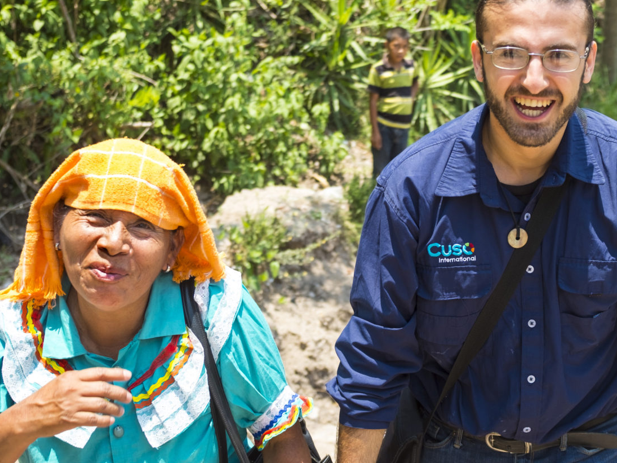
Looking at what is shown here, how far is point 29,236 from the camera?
1935 millimetres

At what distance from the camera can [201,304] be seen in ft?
6.68

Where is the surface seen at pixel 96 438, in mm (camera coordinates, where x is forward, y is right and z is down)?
(1930, -517, 505)

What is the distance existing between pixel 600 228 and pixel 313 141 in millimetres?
5125

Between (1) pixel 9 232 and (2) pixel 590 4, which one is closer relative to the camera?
(2) pixel 590 4

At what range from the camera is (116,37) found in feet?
19.5

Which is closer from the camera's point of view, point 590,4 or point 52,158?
point 590,4

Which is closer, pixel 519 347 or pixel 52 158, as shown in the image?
pixel 519 347

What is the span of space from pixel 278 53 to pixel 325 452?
4.56 meters

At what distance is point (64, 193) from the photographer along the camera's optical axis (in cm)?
197

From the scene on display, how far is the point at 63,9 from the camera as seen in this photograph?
5.97 metres

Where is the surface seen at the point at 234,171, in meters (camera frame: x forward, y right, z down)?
(6.04, -0.56, -0.46)

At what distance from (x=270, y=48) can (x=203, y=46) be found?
1.69 meters

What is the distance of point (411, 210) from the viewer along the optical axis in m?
2.06

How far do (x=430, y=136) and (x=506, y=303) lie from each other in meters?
0.50

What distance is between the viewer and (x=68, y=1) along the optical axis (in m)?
6.18

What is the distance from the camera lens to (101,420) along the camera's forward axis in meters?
1.69

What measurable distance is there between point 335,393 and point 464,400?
356mm

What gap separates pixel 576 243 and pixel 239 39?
4735 millimetres

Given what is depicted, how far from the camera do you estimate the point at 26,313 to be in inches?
78.2

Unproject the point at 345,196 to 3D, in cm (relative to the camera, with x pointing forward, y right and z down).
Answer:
(634, 30, -28)
